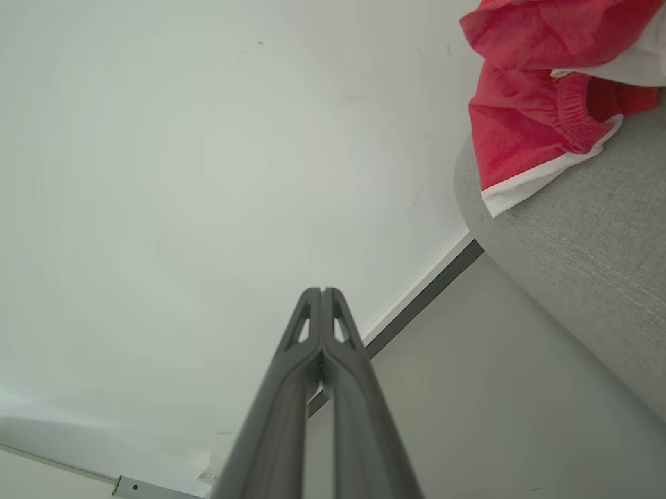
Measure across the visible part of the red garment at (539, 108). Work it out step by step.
True size ≈ 12.7 cm
Edge pixels: (469, 108), (651, 108)
Apparent size = 651 - 469 = 182 px
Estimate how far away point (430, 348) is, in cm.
74.3
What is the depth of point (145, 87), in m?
0.540
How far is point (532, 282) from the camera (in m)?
0.304
